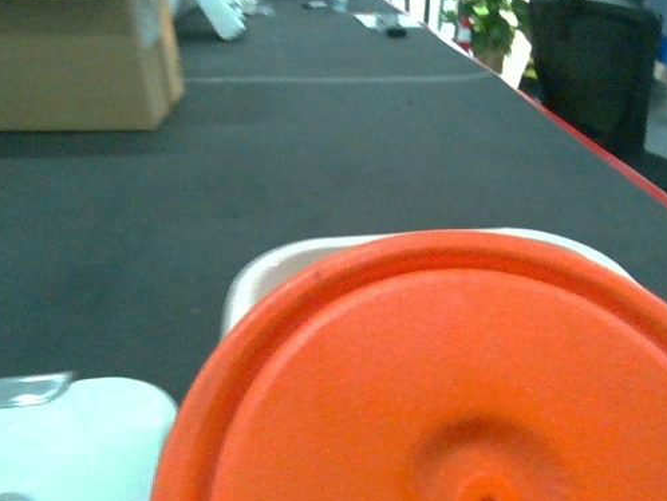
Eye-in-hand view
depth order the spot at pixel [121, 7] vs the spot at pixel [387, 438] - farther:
spot at pixel [121, 7]
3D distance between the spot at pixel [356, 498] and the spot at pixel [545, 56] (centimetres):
182.0
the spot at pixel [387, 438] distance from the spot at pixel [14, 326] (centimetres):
53.4
